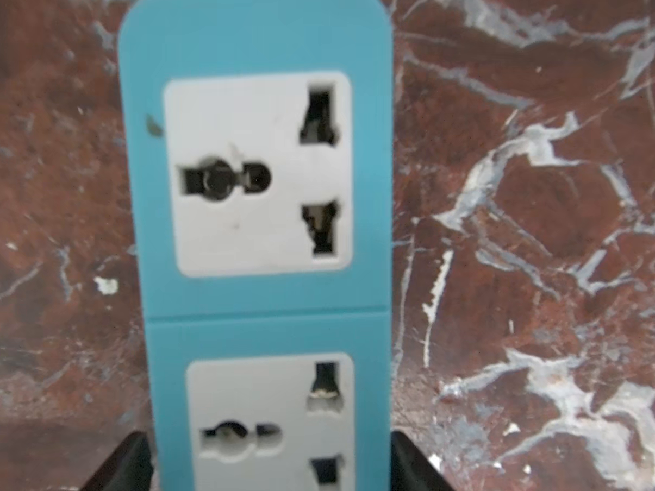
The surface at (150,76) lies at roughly 6.1 cm from the camera.
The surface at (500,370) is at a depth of 11.6 cm.
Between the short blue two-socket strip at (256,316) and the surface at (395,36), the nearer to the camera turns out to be the short blue two-socket strip at (256,316).
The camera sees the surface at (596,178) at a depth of 11.2 cm.
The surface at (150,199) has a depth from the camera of 6.4 cm.
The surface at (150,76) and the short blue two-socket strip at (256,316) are 4.6 cm apart.
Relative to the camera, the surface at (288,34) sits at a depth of 6.4 cm.
